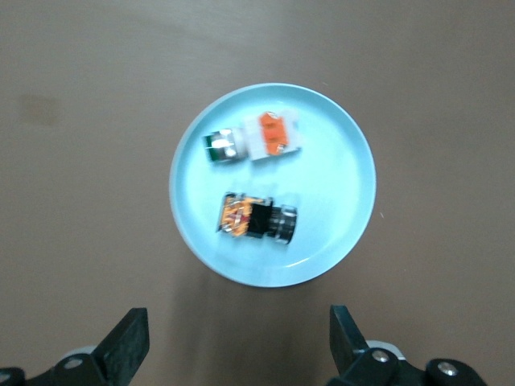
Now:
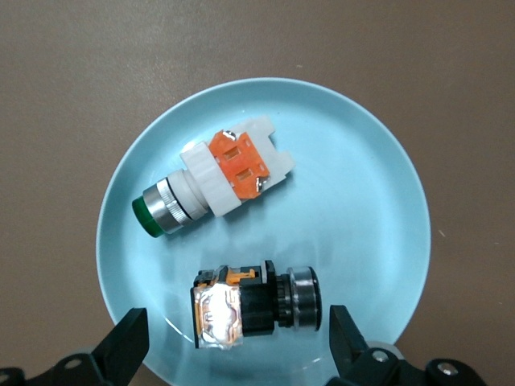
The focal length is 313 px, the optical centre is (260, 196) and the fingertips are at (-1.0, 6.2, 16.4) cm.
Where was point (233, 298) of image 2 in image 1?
[245, 210]
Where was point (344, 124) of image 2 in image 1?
[341, 128]
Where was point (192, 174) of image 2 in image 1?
[245, 131]
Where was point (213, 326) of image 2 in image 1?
[229, 223]
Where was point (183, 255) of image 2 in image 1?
[221, 178]
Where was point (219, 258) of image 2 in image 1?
[241, 187]
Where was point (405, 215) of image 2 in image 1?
[361, 195]
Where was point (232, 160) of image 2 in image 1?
[269, 130]
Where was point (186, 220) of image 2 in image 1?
[234, 156]
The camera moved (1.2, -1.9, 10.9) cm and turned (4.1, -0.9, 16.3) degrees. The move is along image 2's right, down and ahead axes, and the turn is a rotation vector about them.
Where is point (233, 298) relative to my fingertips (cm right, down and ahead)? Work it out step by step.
In image 1: (245, 210)
Lens distortion: small
With the camera's turn undone = (245, 210) rotated by (-4.1, 0.9, -16.3) degrees = (258, 235)
Shift in y = 235 − 298 = -63 px
Pixels from centre = 235 − 196 = 39 px
Depth = (focal length × move down − pixels from centre × move ahead) ÷ shift = (313 × (-1.9) − 39 × 10.9) ÷ (-63) = (-594.7 − 425.1) ÷ (-63) = -1019.8 ÷ (-63) = 16.2 cm
Right of the camera = (x − centre x) × depth ÷ focal length = (233 − 260) × 16.2 ÷ 313 = -1.4 cm
Down from the camera = (y − centre y) × depth ÷ focal length = (298 − 196) × 16.2 ÷ 313 = 5.3 cm
From the fingertips = (right, down, depth) − fingertips = (-1.4, 5.3, 16.2) − (-1.0, 6.2, 16.4) = (-0.4, -0.9, -0.2) cm
Between the fingers? yes
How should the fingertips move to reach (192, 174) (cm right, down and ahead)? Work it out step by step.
In image 1: (245, 131)
Lens distortion: small
With the camera's turn undone = (245, 131) rotated by (-4.1, 0.9, -16.3) degrees = (236, 160)
Shift in x = 236 − 192 = 44 px
Pixels from centre = 236 − 260 = -24 px
Depth = (focal length × move right − pixels from centre × move ahead) ÷ shift = (313 × 1.2 − (-24) × 10.9) ÷ 44 = (375.6 − (-261.6)) ÷ 44 = 637.2 ÷ 44 = 14.5 cm
Right of the camera = (x − centre x) × depth ÷ focal length = (192 − 260) × 14.5 ÷ 313 = -3.2 cm
Down from the camera = (y − centre y) × depth ÷ focal length = (174 − 196) × 14.5 ÷ 313 = -1.0 cm
From the fingertips = (right, down, depth) − fingertips = (-3.2, -1.0, 14.5) − (-1.0, 6.2, 16.4) = (-2.2, -7.2, -1.9) cm
Between the fingers? no
